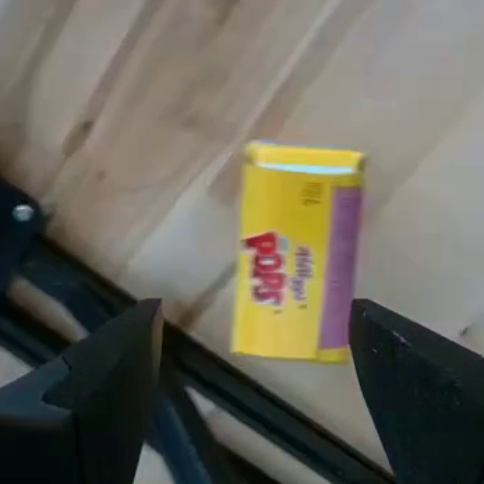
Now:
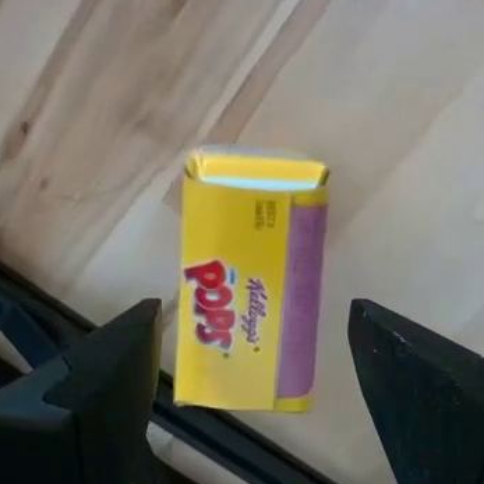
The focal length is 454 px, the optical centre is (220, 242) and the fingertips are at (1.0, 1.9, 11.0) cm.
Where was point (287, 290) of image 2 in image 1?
[330, 257]
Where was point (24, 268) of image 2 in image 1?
[83, 253]
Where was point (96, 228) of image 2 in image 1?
[148, 216]
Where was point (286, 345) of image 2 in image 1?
[328, 303]
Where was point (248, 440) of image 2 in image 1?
[282, 410]
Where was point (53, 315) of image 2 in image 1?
[109, 294]
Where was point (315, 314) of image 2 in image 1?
[352, 280]
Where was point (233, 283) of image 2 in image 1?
[285, 250]
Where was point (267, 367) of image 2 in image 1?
[312, 322]
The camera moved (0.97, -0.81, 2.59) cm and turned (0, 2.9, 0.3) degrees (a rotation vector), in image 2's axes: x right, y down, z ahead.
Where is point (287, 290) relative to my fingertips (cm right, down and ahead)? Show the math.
Match in image 1: (330, 257)
Lens distortion: small
With the camera's turn undone = (330, 257) rotated by (0, -2.9, -0.3) degrees = (306, 256)
Shift in y = 256 - 290 = -34 px
Pixels from centre = 256 - 242 = 14 px
Depth = (focal length × move down - pixels from centre × move ahead) / shift = (454 × (-0.81) - 14 × 2.59) / (-34) = (-367.74 - 36.26) / (-34) = -404 / (-34) = 11.9 cm
Right of the camera = (x - centre x) × depth / focal length = (287 - 220) × 11.9 / 454 = 1.8 cm
Down from the camera = (y - centre y) × depth / focal length = (290 - 242) × 11.9 / 454 = 1.3 cm
Offset = (right, down, depth) - fingertips = (1.8, 1.3, 11.9) - (1.0, 1.9, 11.0) = (0.8, -0.6, 0.9) cm
If I closed now, would that point be between the fingertips? maybe
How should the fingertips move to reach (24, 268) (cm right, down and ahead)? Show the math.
Match in image 1: (83, 253)
Lens distortion: small
With the camera's turn undone = (83, 253) rotated by (0, -2.9, -0.3) degrees = (58, 254)
Shift in x = 58 - 24 = 34 px
Pixels from centre = 58 - 220 = -162 px
Depth = (focal length × move right - pixels from centre × move ahead) / shift = (454 × 0.97 - (-162) × 2.59) / 34 = (440.38 - (-419.58)) / 34 = 859.96 / 34 = 25.3 cm
Right of the camera = (x - centre x) × depth / focal length = (24 - 220) × 25.3 / 454 = -10.9 cm
Down from the camera = (y - centre y) × depth / focal length = (268 - 242) × 25.3 / 454 = 1.4 cm
Offset = (right, down, depth) - fingertips = (-10.9, 1.4, 25.3) - (1.0, 1.9, 11.0) = (-11.9, -0.5, 14.3) cm
If I closed now, would that point be between the fingertips? no
